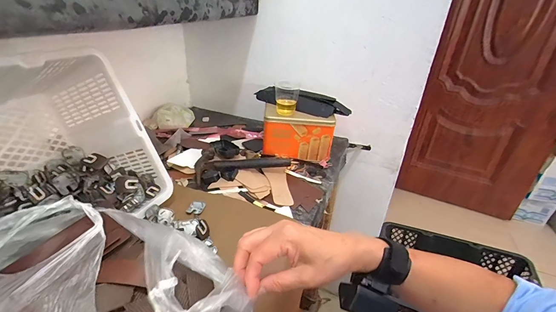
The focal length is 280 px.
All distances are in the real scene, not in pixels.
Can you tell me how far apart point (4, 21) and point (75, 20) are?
79mm

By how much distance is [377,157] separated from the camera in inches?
36.59

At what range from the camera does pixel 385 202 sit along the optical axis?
1011 mm

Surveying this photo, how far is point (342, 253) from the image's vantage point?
11.95 inches

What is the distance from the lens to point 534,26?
1.35 meters

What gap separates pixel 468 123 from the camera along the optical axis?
74.31 inches

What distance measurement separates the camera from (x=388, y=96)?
0.83 metres

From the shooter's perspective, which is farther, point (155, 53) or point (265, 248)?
point (155, 53)

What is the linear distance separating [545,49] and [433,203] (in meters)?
1.11

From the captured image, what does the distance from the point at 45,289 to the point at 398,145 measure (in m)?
0.88

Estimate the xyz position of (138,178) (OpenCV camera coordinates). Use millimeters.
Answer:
(-259, 42, 524)

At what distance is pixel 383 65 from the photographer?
0.79m

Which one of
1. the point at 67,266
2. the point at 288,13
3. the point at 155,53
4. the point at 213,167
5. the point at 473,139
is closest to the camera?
the point at 67,266

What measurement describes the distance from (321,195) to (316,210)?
58 millimetres

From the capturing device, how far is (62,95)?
1.746 ft

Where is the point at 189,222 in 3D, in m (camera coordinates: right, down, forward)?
(-0.146, 0.109, 0.468)

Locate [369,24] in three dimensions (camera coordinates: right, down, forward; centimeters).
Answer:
(24.1, -34.9, 74.7)

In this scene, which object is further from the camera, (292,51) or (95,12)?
(292,51)

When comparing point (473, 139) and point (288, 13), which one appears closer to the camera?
point (288, 13)

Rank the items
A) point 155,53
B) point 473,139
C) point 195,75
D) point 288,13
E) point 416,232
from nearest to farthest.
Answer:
point 288,13 < point 155,53 < point 195,75 < point 416,232 < point 473,139

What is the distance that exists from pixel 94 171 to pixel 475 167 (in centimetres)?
210.9

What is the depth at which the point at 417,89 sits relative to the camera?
0.79 metres

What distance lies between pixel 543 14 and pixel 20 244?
195.0cm
